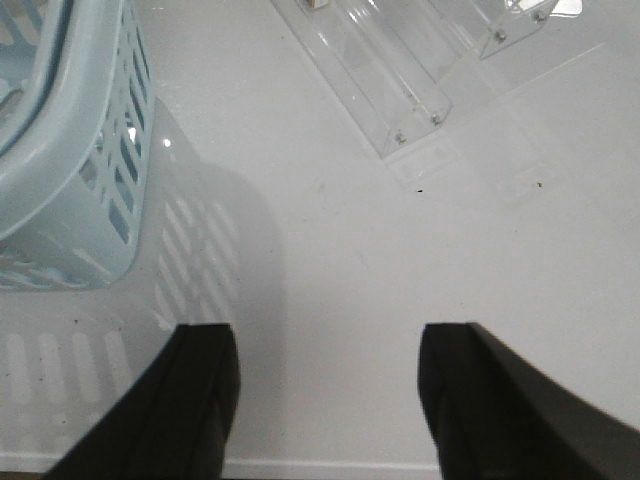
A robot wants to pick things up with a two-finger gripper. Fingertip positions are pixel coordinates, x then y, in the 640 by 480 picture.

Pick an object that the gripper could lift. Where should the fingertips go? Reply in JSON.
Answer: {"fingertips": [[380, 106], [407, 167]]}

